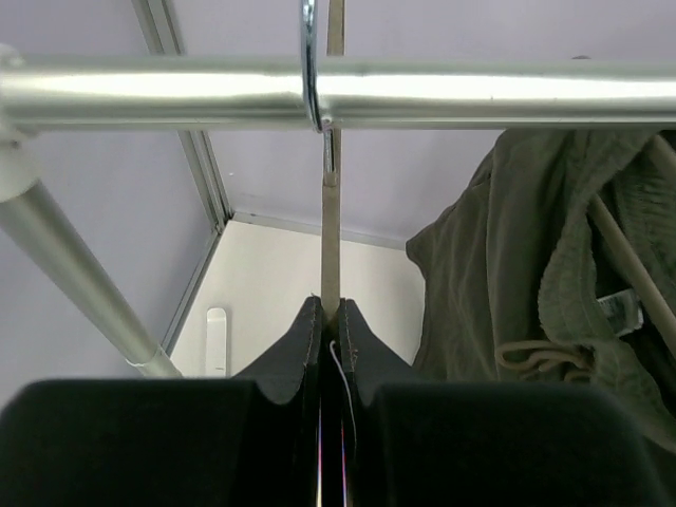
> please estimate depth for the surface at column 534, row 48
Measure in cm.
42 centimetres
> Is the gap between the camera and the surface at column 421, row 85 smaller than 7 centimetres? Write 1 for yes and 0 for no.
0
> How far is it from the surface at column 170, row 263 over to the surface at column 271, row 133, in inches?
10 inches
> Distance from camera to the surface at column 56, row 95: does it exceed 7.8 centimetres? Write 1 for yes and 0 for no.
1
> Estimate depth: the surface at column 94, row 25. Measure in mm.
382 millimetres
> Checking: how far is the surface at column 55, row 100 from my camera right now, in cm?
13 centimetres
